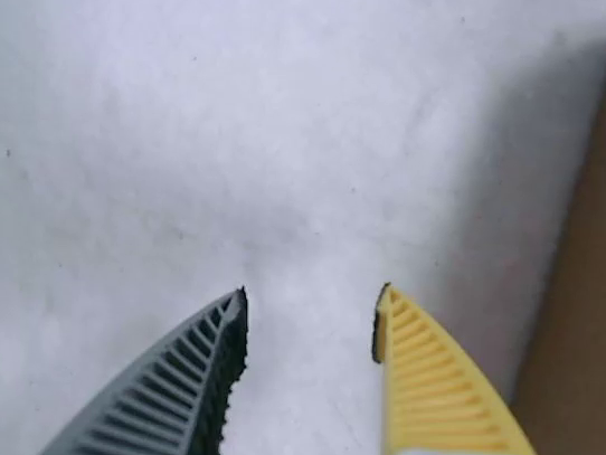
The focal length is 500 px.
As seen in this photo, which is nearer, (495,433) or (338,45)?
(495,433)

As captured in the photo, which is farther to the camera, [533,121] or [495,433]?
[533,121]

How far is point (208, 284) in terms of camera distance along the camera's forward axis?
152 millimetres

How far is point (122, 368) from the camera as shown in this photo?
0.15 metres

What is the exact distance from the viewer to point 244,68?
0.500ft

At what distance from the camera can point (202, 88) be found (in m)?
0.15

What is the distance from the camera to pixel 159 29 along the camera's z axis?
152 millimetres

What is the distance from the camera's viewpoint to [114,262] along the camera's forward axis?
0.15 m

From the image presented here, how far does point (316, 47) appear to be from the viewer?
153 mm

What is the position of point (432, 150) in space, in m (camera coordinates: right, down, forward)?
(0.039, -0.023, 0.154)

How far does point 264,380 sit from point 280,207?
0.173 ft

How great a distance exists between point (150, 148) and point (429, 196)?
86 mm

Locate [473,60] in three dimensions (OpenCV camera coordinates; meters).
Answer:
(0.051, -0.050, 0.154)

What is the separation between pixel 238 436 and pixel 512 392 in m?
0.08

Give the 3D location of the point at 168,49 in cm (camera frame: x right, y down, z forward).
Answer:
(-4.1, -5.4, 15.2)

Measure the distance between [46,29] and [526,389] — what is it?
17.7cm

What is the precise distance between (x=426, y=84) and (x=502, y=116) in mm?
25

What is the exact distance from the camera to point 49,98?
0.15 m

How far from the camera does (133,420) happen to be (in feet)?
0.27

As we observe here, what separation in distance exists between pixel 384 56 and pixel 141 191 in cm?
8.4
